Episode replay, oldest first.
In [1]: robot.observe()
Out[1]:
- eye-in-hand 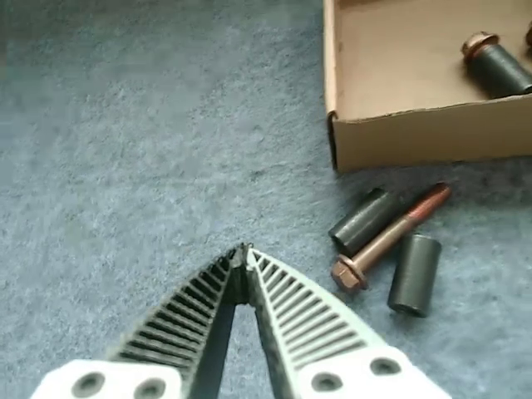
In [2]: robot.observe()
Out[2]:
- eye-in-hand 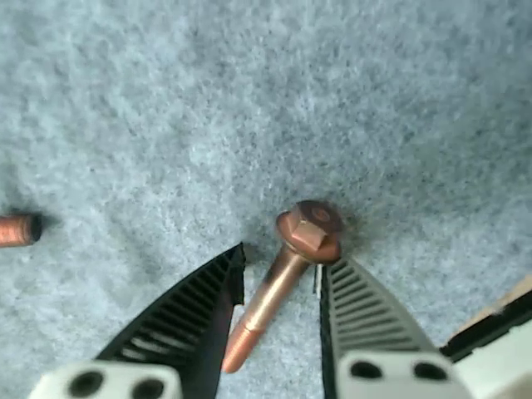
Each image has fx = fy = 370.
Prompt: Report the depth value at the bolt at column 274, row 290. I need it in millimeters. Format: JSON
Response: {"result_mm": 118}

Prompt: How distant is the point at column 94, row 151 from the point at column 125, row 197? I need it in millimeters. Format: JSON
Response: {"result_mm": 15}

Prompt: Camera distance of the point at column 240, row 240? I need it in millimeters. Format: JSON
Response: {"result_mm": 119}

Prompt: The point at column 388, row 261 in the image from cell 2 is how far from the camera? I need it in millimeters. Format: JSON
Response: {"result_mm": 126}

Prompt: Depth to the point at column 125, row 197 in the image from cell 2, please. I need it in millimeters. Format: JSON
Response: {"result_mm": 110}

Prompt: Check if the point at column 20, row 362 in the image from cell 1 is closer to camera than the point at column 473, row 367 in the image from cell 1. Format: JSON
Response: {"result": false}

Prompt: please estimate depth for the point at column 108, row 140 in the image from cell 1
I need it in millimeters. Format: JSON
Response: {"result_mm": 278}

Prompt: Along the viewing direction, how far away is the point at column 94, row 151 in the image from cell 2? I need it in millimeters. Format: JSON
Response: {"result_mm": 103}

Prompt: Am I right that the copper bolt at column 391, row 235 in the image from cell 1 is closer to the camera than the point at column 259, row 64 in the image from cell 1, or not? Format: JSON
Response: {"result": true}

